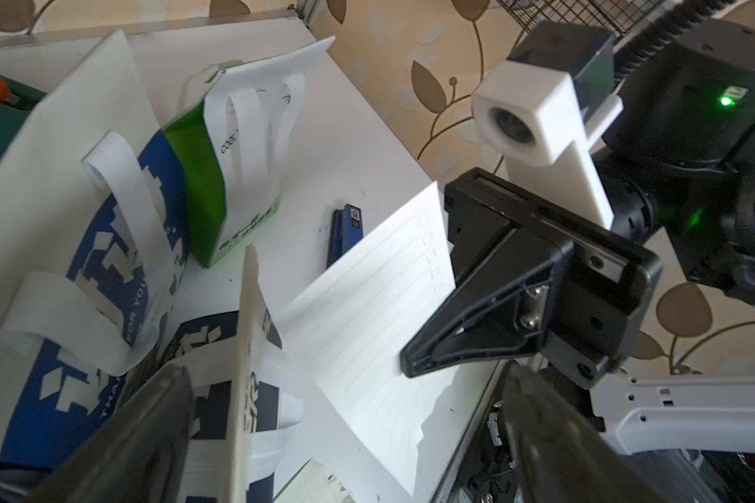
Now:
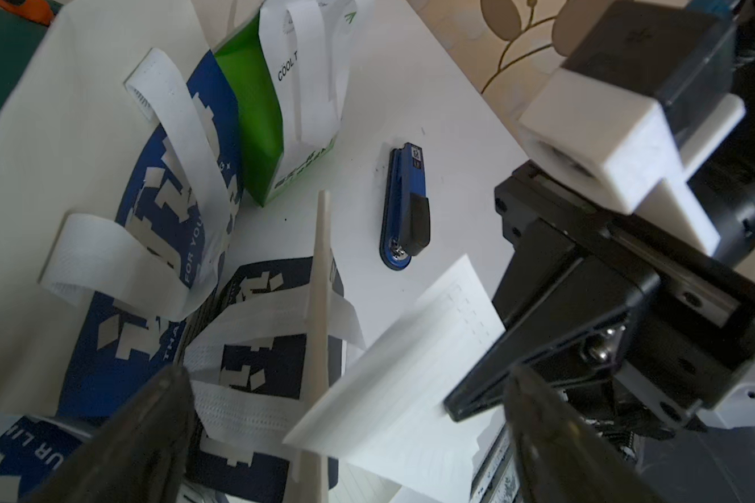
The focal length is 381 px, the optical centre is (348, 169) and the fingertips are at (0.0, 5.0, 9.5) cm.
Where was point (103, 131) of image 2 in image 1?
[60, 201]
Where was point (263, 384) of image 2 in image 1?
[198, 431]
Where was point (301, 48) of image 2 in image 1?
[241, 126]
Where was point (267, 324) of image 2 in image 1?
[204, 373]
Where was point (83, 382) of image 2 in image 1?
[24, 431]
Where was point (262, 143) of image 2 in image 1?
[206, 208]
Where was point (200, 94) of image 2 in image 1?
[150, 167]
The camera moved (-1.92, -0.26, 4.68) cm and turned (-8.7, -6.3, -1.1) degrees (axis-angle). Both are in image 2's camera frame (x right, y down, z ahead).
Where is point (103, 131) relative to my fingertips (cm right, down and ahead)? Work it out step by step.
In image 1: (60, 201)
Lens distortion: small
With the camera's turn undone = (60, 201) rotated by (8.7, 6.3, 1.1) degrees = (121, 138)
Parallax in x = 121 - 103 = 18 px
Pixels from centre = 121 - 348 = -227 px
Depth = (focal length * move right - pixels from centre * move ahead) / parallax = (381 * (-1.92) - (-227) * 4.68) / 18 = (-731.52 - (-1062.36)) / 18 = 330.84 / 18 = 18.4 cm
Right of the camera = (x - centre x) * depth / focal length = (103 - 348) * 18.4 / 381 = -11.8 cm
Down from the camera = (y - centre y) * depth / focal length = (131 - 169) * 18.4 / 381 = -1.8 cm
Offset = (right, down, depth) - fingertips = (-11.8, -1.8, 18.4) - (0.0, 5.0, 9.5) = (-11.8, -6.8, 8.9) cm
Between the fingers? no
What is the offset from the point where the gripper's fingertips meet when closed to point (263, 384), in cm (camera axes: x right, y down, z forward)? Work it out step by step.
In image 1: (198, 431)
Lens distortion: small
With the camera's turn undone = (198, 431) rotated by (8.7, 6.3, 1.1) degrees = (251, 344)
Parallax in y = 344 - 384 = -40 px
Pixels from centre = 344 - 169 = 175 px
Depth = (focal length * move down - pixels from centre * move ahead) / parallax = (381 * (-0.26) - 175 * 4.68) / (-40) = (-99.06 - 819) / (-40) = -918.06 / (-40) = 23.0 cm
Right of the camera ~ -5.1 cm
Down from the camera ~ 12.2 cm
Offset = (right, down, depth) - fingertips = (-5.1, 12.2, 23.0) - (0.0, 5.0, 9.5) = (-5.1, 7.2, 13.5) cm
Between the fingers? no
